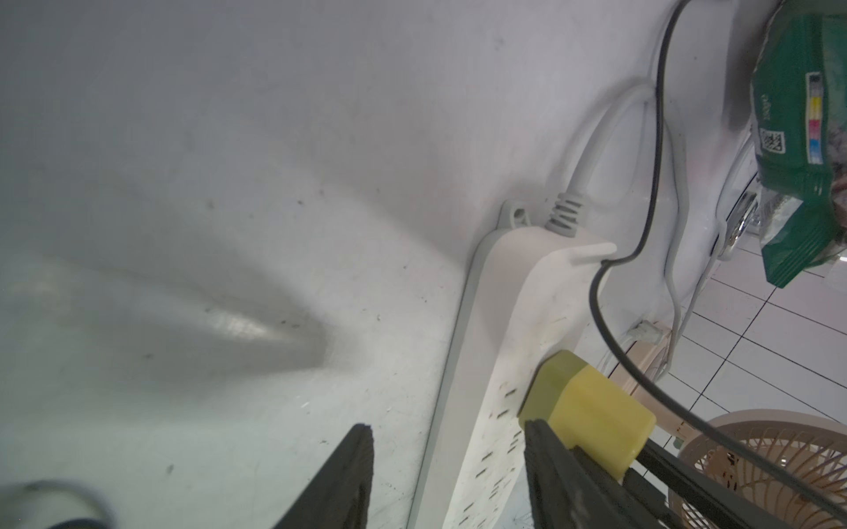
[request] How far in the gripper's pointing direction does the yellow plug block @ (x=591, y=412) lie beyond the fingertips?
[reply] 0.030 m
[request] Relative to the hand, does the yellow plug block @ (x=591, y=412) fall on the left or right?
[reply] Right
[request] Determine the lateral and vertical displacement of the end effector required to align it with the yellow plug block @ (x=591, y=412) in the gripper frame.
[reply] Right: 0.072 m / down: 0.030 m
